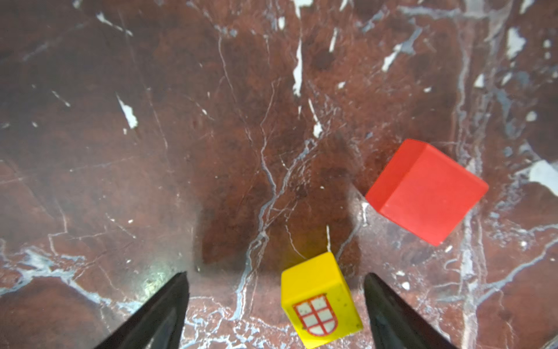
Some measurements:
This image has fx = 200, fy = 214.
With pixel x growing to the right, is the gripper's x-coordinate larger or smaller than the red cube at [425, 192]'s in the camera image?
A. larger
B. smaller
B.
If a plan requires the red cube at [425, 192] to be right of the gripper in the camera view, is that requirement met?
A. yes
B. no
A.
